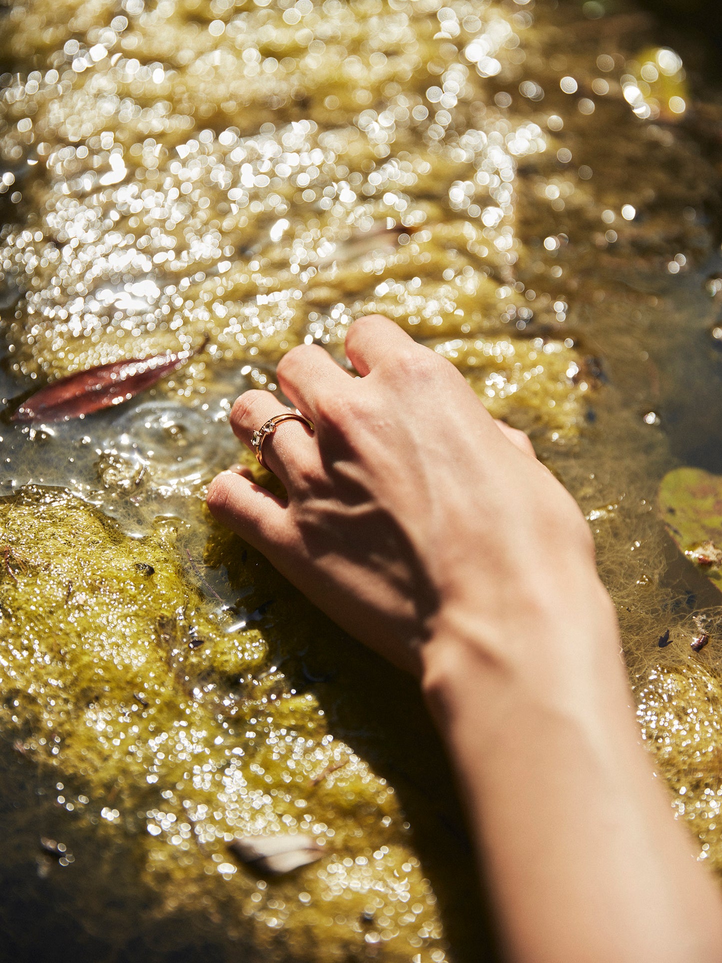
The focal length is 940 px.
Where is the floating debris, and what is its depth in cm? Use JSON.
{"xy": [97, 388], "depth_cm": 34.7}
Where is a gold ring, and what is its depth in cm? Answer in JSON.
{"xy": [270, 431], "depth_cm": 29.9}
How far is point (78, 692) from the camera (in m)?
0.28
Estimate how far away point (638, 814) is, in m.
0.23
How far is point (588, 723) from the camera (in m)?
0.23
